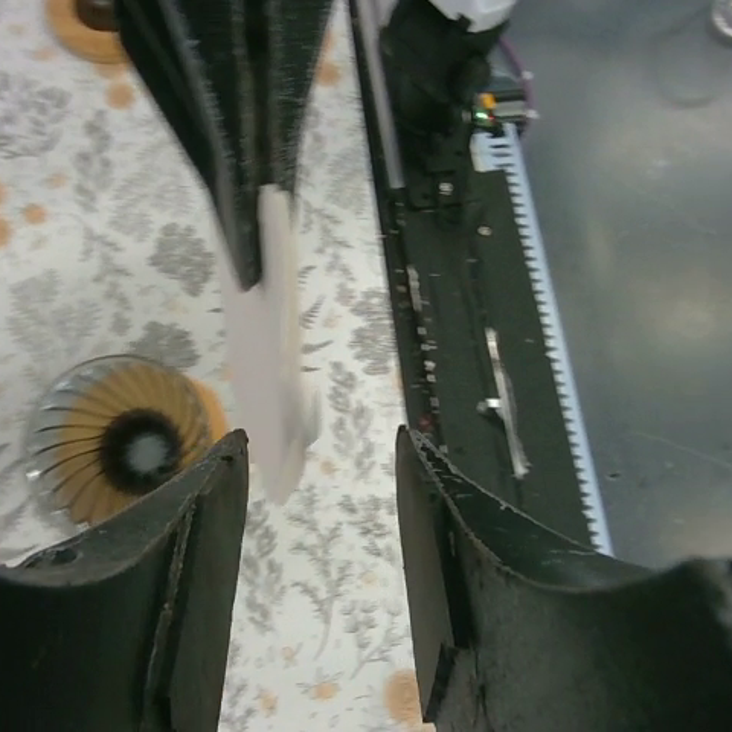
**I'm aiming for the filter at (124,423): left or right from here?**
left

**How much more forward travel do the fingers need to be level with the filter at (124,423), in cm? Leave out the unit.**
15.5

